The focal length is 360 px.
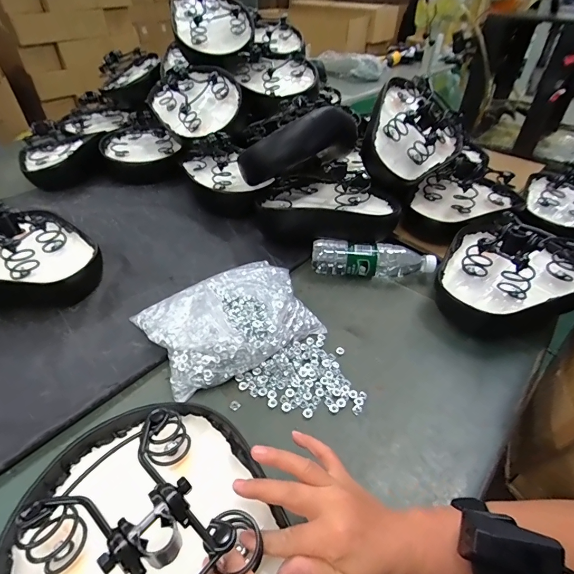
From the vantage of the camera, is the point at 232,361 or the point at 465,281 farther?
the point at 465,281

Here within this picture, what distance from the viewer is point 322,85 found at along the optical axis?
134.0cm

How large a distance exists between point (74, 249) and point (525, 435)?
807mm

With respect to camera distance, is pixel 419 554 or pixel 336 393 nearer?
pixel 419 554

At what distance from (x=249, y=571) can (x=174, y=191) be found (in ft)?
2.714

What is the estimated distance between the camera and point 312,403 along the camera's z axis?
0.488m

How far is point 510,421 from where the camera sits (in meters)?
0.480

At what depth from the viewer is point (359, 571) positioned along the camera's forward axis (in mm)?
291

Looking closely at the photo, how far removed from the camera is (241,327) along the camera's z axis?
527mm

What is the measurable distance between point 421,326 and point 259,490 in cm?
38.1

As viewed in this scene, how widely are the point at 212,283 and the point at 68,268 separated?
244 mm

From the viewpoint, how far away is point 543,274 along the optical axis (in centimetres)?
61.0

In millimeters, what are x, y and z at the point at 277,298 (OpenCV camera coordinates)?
(-15, 18, 559)

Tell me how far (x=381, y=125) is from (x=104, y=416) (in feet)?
2.341

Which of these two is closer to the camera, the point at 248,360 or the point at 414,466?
the point at 414,466

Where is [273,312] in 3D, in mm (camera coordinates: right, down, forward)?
(-21, 38, 538)

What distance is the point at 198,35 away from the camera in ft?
3.144

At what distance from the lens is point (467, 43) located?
109.9 centimetres

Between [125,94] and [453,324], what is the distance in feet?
3.837

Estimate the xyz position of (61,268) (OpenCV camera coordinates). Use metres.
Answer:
(-0.378, -0.031, 0.608)

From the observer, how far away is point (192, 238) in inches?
29.53

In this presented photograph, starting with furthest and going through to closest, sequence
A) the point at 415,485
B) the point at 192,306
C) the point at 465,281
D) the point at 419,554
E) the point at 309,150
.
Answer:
1. the point at 309,150
2. the point at 465,281
3. the point at 192,306
4. the point at 415,485
5. the point at 419,554

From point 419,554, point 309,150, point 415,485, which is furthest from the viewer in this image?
point 309,150
